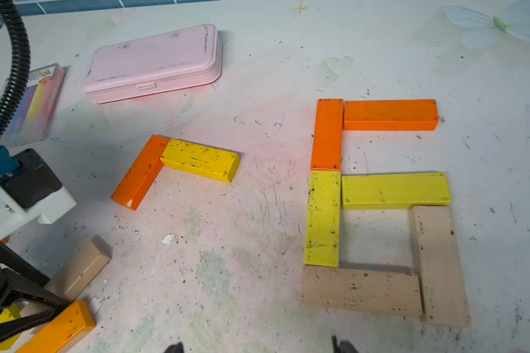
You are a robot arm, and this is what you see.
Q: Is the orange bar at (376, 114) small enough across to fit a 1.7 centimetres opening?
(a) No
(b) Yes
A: (a)
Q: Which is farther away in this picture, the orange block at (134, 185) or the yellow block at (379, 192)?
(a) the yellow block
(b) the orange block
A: (b)
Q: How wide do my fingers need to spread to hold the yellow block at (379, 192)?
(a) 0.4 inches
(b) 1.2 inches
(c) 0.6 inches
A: (b)
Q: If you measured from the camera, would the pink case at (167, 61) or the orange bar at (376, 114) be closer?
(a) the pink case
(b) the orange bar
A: (b)
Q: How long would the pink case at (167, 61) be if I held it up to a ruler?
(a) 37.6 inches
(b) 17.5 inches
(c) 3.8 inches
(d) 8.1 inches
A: (d)
